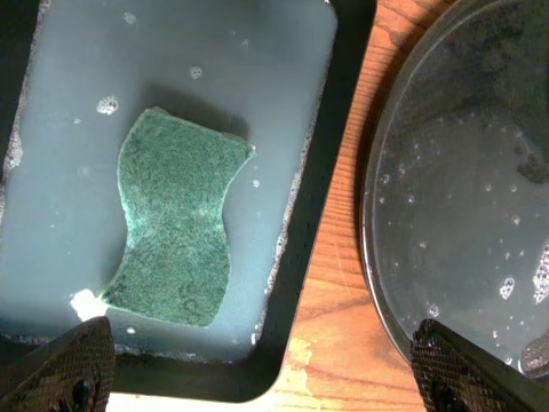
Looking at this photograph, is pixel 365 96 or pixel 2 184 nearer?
pixel 2 184

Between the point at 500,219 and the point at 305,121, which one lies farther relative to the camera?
the point at 500,219

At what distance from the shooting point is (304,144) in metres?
0.25

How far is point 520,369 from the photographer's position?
33.3 centimetres

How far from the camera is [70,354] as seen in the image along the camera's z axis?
2.91 inches

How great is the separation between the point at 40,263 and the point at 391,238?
0.23 meters

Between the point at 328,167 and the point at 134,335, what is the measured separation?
0.16 meters

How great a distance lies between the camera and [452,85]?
0.903 feet

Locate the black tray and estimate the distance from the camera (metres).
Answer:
(468, 229), 0.297 metres

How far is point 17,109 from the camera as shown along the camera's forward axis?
199 millimetres

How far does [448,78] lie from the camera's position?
27.4cm

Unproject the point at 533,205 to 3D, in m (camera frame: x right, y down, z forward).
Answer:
(0.216, 0.000, 0.313)

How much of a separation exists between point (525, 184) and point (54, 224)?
0.35 m

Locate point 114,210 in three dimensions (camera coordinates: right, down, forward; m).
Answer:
(-0.096, 0.002, 0.221)

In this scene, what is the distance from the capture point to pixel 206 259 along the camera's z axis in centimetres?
22.2

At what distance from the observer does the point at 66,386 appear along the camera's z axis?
0.07 metres

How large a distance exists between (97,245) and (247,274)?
0.10 m

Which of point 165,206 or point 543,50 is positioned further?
point 543,50

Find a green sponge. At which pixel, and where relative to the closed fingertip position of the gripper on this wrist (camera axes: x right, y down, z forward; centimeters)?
(175,218), offset (-5.3, -2.7, 11.6)
